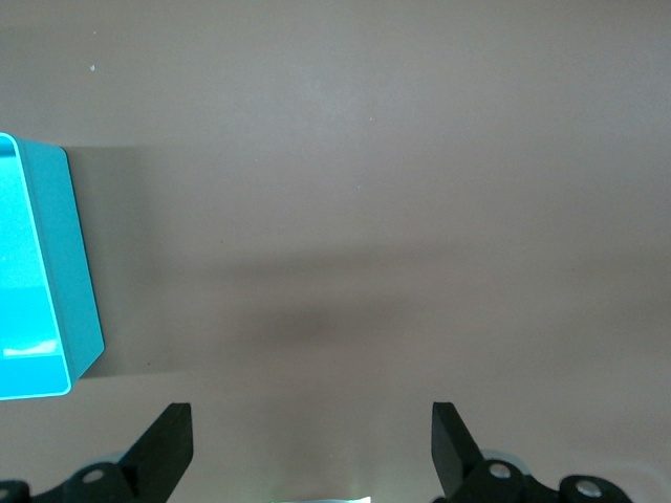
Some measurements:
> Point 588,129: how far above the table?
approx. 0 millimetres
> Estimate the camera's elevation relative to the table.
approx. 566 millimetres
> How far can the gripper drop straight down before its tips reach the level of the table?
approx. 420 millimetres
